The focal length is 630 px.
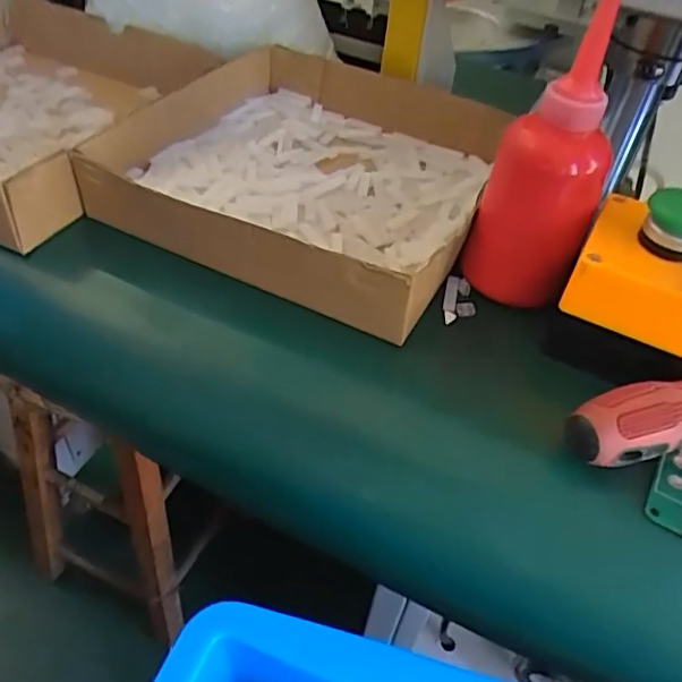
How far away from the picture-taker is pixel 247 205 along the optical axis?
0.41 metres

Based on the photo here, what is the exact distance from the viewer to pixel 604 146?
0.32m

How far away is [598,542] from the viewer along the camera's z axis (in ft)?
0.91

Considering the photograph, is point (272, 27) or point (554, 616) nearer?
point (554, 616)

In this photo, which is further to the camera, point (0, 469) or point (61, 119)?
point (0, 469)

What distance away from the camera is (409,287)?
308mm

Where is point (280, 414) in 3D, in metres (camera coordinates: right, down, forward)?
(-0.032, 0.039, 0.336)

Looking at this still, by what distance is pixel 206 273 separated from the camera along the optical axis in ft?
1.21

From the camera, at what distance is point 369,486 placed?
317 millimetres

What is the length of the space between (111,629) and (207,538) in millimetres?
332

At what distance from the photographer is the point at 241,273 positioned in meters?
0.36

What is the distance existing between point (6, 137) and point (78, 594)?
0.92 meters

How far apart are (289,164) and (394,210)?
3.47 inches

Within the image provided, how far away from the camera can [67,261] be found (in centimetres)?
38.1

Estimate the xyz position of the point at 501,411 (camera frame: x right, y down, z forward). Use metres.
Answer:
(0.084, 0.037, 0.334)

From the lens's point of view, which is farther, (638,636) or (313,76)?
(313,76)

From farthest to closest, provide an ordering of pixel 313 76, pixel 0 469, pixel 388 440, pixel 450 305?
pixel 0 469 > pixel 313 76 > pixel 450 305 > pixel 388 440

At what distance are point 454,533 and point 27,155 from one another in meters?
0.38

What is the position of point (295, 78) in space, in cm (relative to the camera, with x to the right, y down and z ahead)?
(-3.8, -21.8, 52.7)

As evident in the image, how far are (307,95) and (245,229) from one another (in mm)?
245

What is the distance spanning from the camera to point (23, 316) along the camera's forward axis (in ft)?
1.26

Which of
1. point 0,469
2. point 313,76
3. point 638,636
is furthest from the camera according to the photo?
point 0,469

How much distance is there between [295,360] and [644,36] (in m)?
0.39
